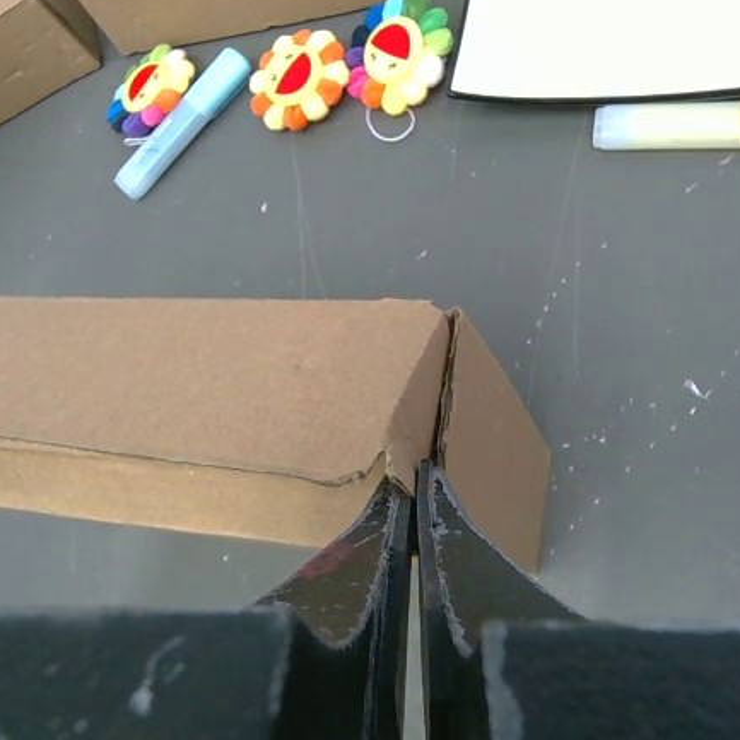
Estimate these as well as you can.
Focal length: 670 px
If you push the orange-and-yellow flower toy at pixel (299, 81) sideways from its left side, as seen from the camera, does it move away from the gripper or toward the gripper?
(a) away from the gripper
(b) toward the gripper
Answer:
b
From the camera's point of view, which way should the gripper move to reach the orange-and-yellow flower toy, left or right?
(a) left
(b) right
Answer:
a
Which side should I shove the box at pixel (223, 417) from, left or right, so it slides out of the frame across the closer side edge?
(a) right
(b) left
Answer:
a
